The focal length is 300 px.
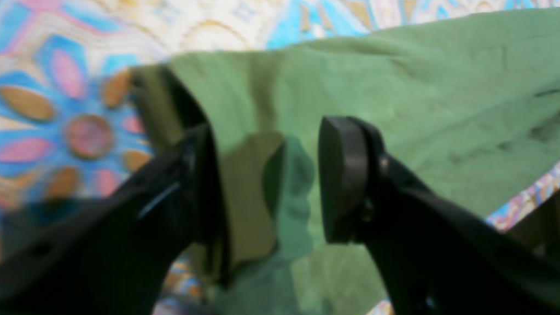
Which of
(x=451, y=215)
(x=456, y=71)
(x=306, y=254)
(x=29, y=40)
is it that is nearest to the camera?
(x=451, y=215)

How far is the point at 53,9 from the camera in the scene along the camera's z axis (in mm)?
113

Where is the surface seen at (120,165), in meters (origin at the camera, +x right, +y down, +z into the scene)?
(-0.066, 0.003, 0.124)

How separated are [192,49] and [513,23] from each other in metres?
0.258

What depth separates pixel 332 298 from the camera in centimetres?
15.1

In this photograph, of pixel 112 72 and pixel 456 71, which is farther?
pixel 456 71

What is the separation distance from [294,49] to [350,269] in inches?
4.62

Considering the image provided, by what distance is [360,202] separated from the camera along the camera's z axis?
0.088 m

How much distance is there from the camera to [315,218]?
146mm

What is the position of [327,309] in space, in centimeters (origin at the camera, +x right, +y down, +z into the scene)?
(2.4, 7.7, 15.0)

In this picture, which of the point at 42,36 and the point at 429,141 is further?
the point at 429,141

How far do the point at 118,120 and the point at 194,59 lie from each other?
0.135 ft

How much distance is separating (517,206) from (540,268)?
0.715 ft

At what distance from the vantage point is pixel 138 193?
0.075 meters

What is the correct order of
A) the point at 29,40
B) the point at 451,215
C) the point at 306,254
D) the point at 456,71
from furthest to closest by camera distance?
the point at 456,71
the point at 306,254
the point at 29,40
the point at 451,215

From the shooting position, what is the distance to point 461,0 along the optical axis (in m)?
0.236

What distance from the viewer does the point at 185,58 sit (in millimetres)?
129

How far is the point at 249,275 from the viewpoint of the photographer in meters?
0.130

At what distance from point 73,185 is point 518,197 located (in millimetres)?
293

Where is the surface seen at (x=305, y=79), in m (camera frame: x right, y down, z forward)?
(0.013, -0.037, 0.142)

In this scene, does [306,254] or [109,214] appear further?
[306,254]

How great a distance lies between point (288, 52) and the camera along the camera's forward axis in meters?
0.146

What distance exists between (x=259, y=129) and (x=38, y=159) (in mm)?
86
